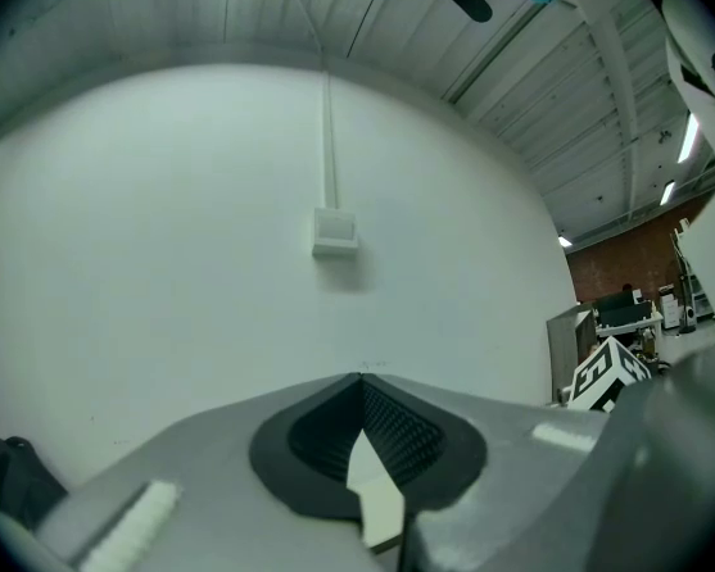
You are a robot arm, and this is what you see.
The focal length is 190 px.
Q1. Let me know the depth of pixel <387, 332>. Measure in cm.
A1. 38.6 centimeters

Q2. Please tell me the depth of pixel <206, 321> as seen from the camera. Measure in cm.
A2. 27.0 centimeters

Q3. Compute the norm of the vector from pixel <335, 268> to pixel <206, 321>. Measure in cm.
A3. 25.0 centimeters

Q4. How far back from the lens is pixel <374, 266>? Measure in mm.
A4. 409 millimeters

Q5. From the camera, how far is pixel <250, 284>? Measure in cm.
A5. 31.2 centimeters

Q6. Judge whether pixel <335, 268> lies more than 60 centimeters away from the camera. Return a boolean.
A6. False

